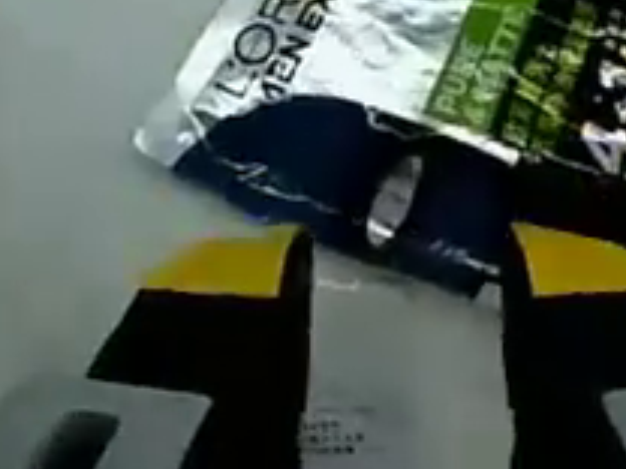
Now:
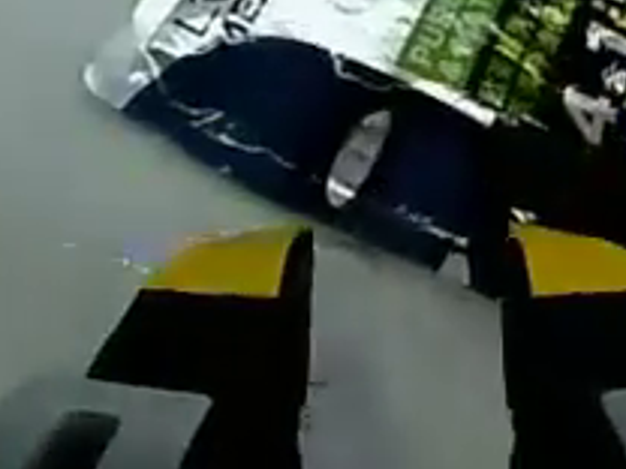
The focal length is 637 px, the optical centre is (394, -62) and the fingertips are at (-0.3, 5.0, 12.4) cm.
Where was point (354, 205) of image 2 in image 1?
[393, 243]
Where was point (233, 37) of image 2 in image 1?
[271, 97]
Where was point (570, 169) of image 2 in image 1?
[590, 197]
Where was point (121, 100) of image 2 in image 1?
[170, 159]
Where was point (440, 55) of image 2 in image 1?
[464, 102]
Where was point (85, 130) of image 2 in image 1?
[136, 189]
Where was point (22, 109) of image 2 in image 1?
[74, 171]
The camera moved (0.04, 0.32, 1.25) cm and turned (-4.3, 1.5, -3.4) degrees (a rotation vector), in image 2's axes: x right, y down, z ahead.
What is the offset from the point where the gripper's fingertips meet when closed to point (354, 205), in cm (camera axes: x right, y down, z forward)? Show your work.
Match in image 1: (393, 243)
Lens distortion: too large to triangulate
Estimated depth ≈ 13.5 cm
Right of the camera ≈ -0.9 cm
Down from the camera ≈ 6.0 cm
From the fingertips = (right, down, depth) - fingertips = (-0.9, 6.0, 13.5) - (-0.3, 5.0, 12.4) = (-0.6, 1.0, 1.1) cm
Is that point where the fingertips would close? maybe
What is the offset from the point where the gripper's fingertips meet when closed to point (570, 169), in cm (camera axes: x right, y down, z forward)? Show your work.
Match in image 1: (590, 197)
Lens distortion: too large to triangulate
Estimated depth ≈ 14.6 cm
Right of the camera ≈ 4.4 cm
Down from the camera ≈ 5.7 cm
From the fingertips = (right, down, depth) - fingertips = (4.4, 5.7, 14.6) - (-0.3, 5.0, 12.4) = (4.7, 0.7, 2.2) cm
Is that point where the fingertips would close? no
